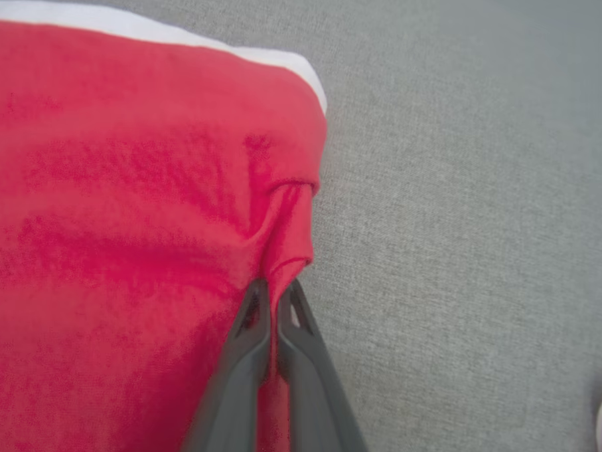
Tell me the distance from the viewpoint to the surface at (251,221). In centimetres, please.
12.1 centimetres
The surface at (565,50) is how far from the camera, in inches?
8.6 inches
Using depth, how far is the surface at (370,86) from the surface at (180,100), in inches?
3.8 inches
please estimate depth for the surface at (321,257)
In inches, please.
5.5 inches
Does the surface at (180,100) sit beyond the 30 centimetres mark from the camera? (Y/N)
N
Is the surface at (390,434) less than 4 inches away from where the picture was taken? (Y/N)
N
